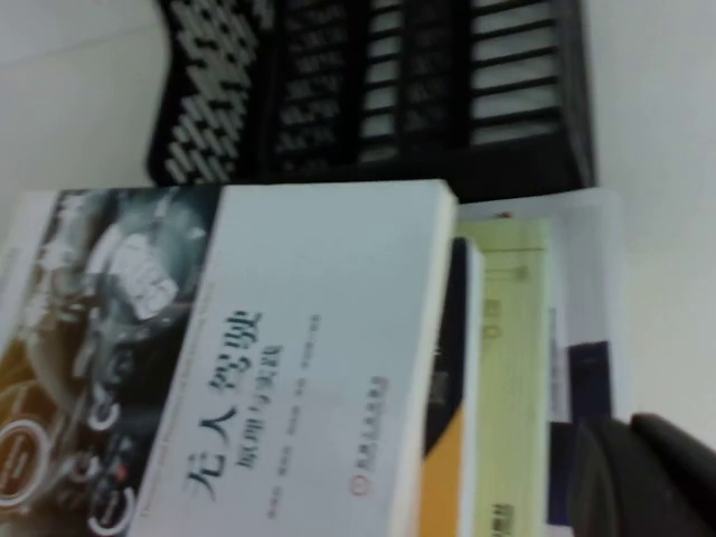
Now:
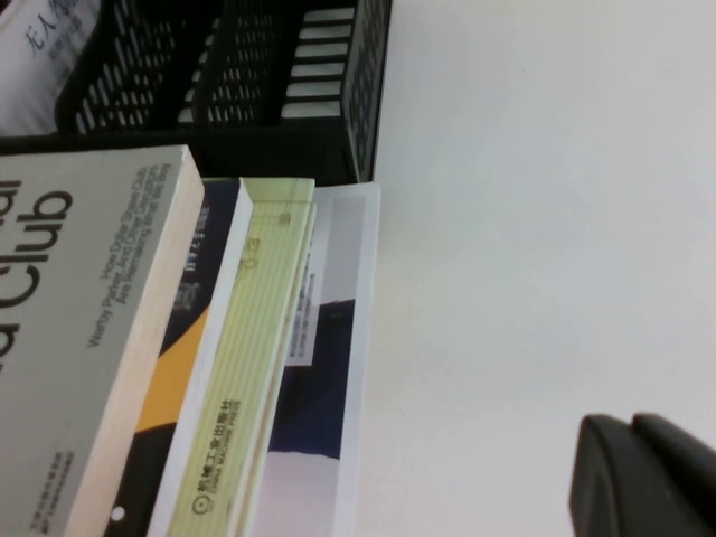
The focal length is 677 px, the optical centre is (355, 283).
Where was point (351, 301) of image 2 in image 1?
[604, 343]
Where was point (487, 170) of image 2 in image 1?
out of view
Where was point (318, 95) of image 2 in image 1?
[513, 61]
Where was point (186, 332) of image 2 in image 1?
[444, 432]
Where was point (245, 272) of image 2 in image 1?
[489, 343]
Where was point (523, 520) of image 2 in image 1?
out of view
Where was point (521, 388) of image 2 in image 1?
out of view
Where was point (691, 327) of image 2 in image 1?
out of view
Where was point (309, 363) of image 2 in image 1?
[565, 417]
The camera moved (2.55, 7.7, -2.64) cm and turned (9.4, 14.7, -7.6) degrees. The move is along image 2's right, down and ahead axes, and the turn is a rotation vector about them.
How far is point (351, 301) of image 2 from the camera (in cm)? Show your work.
Same point in image 1: (604, 343)
Lens distortion: small
With the camera's turn undone = (604, 343) rotated by (-9.4, -14.7, 7.6) degrees = (408, 472)
Disparity in y = 472 − 301 = 171 px
Pixels from centre = 472 − 283 = 189 px
Depth = (focal length × move down − pixels from centre × move ahead) / disparity = (677 × 7.7 − 189 × (-2.64)) / 171 = (5212.9 − (-498.96)) / 171 = 5711.86 / 171 = 33.4 cm
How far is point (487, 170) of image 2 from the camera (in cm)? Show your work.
Same point in image 1: out of view, so can't triangulate
Estimated depth ≈ 44.6 cm
